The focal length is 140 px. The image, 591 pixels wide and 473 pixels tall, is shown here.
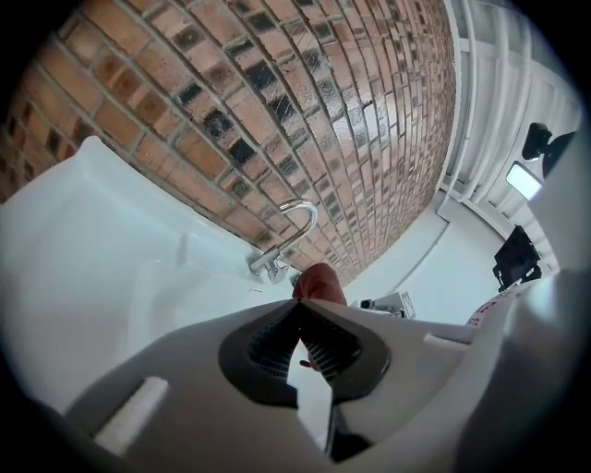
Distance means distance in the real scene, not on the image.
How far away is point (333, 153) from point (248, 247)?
0.375 metres

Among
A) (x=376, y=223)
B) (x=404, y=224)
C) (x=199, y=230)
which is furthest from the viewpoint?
(x=404, y=224)

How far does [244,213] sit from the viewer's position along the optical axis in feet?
1.151

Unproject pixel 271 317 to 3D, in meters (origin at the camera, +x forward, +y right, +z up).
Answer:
(0.077, -0.016, -0.050)

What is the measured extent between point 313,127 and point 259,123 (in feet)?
0.418

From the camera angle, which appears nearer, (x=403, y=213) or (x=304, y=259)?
(x=304, y=259)

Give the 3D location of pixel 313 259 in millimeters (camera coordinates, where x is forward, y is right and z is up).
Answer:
(694, 86, -121)

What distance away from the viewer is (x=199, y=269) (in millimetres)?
261

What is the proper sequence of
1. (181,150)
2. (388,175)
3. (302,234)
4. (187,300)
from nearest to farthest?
1. (181,150)
2. (187,300)
3. (302,234)
4. (388,175)

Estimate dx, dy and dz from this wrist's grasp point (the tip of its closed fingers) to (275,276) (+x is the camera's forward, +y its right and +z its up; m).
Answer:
(0.266, -0.066, -0.062)

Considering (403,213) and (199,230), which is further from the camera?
(403,213)

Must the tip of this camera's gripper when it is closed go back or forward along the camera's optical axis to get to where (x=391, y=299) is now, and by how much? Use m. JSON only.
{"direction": "forward", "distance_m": 0.085}

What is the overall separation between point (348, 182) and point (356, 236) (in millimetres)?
412

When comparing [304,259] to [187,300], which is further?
[304,259]

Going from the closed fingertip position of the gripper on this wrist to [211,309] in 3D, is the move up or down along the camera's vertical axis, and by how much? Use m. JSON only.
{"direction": "down", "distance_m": 0.110}

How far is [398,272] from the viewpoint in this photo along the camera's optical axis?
1.358m

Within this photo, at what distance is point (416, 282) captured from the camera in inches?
48.59

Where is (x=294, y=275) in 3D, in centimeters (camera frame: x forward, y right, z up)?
(63.8, -1.1, -19.0)

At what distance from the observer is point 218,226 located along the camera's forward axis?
332 mm

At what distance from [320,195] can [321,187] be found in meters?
0.030

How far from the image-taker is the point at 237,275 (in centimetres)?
35.3

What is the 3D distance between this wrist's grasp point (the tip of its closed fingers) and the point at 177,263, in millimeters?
267

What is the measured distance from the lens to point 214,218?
12.44 inches

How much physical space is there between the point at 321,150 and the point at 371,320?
0.380 metres

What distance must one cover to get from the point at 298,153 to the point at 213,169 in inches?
7.77

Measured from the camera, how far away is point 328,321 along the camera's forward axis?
7.3 cm

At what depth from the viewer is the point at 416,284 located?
122.9 cm
